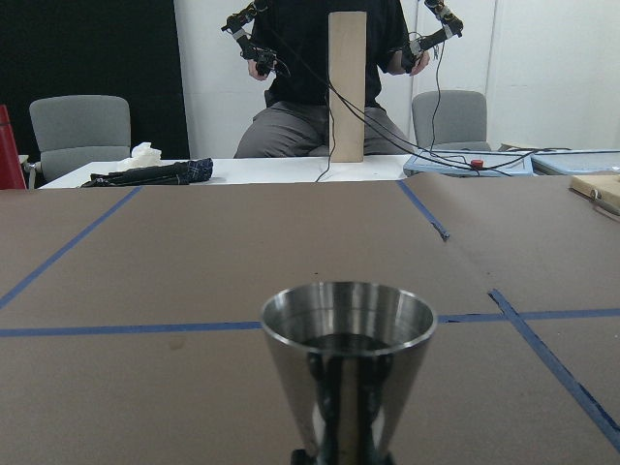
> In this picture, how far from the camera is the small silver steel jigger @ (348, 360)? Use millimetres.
129 mm
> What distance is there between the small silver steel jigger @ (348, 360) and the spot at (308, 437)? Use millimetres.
39 mm
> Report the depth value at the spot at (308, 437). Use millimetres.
149 mm
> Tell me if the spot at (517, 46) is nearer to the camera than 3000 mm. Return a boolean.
true
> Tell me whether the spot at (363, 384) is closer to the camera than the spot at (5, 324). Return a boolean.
true
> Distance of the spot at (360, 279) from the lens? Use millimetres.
397 mm
